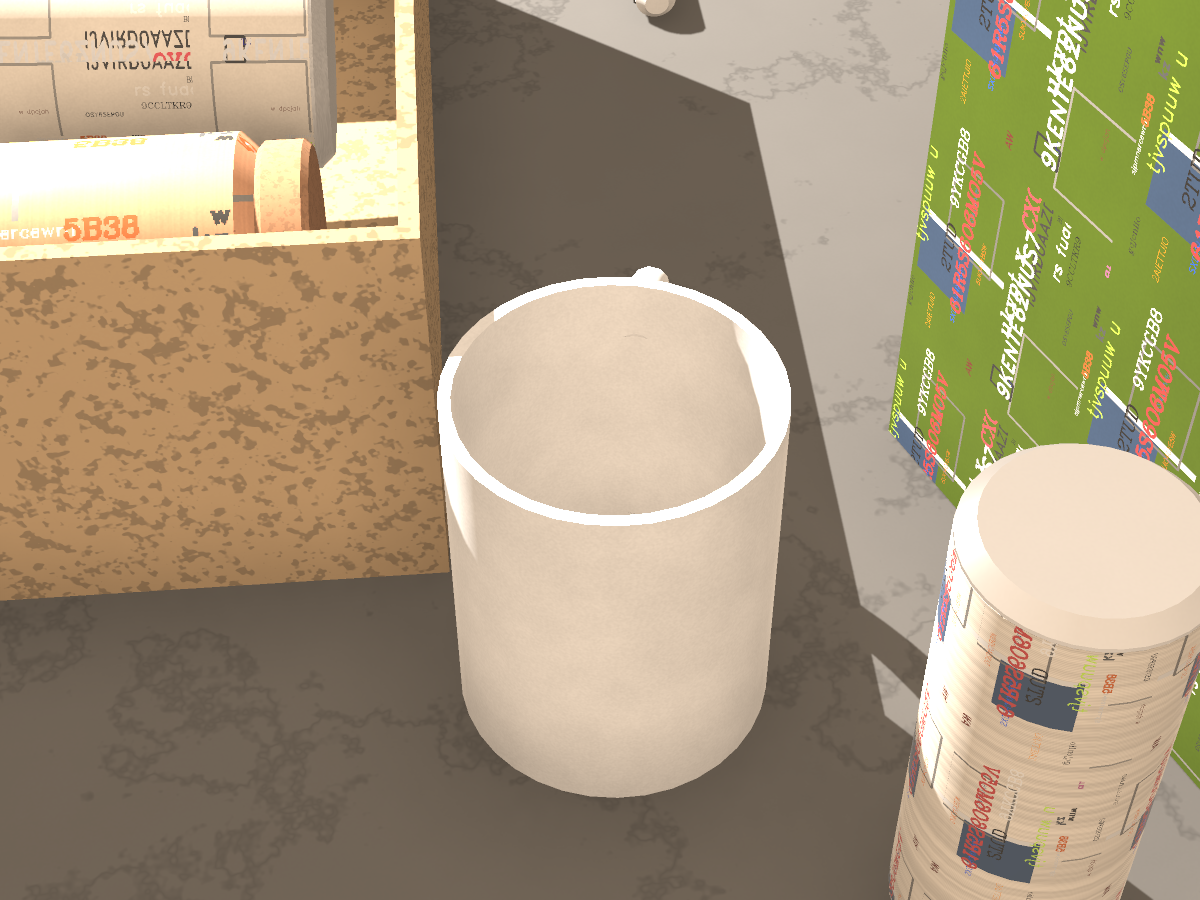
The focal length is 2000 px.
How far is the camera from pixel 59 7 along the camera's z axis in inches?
22.42

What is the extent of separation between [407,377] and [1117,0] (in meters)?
0.191

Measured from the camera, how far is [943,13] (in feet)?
2.428

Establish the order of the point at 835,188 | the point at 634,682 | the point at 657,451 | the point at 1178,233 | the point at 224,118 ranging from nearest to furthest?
the point at 1178,233 → the point at 634,682 → the point at 657,451 → the point at 224,118 → the point at 835,188

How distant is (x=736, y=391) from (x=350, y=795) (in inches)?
5.52

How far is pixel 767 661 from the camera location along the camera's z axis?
0.514 metres

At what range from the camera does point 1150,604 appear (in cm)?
37.1

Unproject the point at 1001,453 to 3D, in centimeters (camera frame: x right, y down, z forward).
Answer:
(10.7, 0.1, 53.4)

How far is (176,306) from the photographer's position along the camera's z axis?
47.5cm

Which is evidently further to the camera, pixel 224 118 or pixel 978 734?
pixel 224 118

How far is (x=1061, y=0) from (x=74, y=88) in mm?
285

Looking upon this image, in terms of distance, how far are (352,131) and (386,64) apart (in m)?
0.040

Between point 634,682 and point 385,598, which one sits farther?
point 385,598

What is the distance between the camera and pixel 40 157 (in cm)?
55.5

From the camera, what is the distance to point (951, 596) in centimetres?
39.3

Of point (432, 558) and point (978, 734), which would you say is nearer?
point (978, 734)

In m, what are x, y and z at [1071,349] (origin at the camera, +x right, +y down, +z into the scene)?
(0.115, -0.024, 0.486)

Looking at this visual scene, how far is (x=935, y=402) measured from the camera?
21.95 inches

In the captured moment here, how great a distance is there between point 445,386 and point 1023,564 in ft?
0.475

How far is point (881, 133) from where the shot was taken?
690mm

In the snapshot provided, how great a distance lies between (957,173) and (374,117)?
0.255m

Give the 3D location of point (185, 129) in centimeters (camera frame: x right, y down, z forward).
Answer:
(-12.1, -9.4, 58.6)

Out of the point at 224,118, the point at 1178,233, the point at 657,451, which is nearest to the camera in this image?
the point at 1178,233
